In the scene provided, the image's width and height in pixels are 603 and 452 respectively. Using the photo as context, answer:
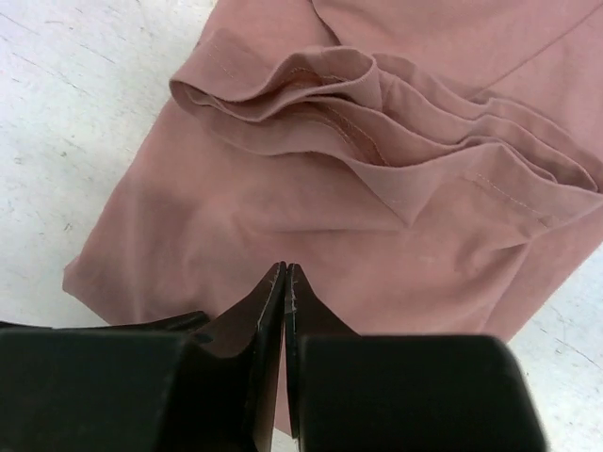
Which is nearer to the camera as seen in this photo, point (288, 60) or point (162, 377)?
point (162, 377)

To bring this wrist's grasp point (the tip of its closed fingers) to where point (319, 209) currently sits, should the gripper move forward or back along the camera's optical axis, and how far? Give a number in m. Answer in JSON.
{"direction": "forward", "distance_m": 0.041}

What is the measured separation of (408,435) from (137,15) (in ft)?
0.768

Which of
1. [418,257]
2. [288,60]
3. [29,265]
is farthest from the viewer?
[29,265]

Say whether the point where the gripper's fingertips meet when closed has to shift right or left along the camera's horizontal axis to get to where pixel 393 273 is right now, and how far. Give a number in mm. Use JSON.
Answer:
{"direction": "right", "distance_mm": 54}

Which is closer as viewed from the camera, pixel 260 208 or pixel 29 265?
pixel 260 208

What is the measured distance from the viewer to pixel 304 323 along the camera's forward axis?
0.086 m

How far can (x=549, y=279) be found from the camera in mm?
188

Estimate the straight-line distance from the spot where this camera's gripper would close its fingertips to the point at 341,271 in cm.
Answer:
5.4

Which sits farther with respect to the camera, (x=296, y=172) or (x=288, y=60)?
(x=296, y=172)

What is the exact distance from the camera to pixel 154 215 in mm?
202

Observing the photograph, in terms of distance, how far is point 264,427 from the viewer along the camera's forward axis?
7.2cm

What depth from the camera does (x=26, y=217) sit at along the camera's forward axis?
0.231 m

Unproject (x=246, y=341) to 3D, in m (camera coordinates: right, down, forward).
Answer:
(-0.011, 0.022, 0.073)

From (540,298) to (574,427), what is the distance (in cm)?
8.8

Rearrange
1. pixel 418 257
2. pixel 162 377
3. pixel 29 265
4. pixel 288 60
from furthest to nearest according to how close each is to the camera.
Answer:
pixel 29 265 > pixel 418 257 > pixel 288 60 > pixel 162 377

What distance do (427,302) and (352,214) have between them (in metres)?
0.061

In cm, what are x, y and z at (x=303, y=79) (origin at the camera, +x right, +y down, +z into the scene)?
(0.1, -7.3, 17.7)

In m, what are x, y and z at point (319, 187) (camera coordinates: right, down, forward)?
(0.009, -0.023, 0.191)

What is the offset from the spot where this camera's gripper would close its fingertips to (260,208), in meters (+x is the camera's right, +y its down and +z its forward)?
(-0.015, -0.029, 0.045)

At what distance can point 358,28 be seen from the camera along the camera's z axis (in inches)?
7.00

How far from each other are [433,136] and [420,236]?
0.050 meters

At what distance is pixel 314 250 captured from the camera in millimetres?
196

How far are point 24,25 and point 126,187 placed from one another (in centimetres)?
11.0

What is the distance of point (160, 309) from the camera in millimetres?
210

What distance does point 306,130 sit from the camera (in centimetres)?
18.1

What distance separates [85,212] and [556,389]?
0.973ft
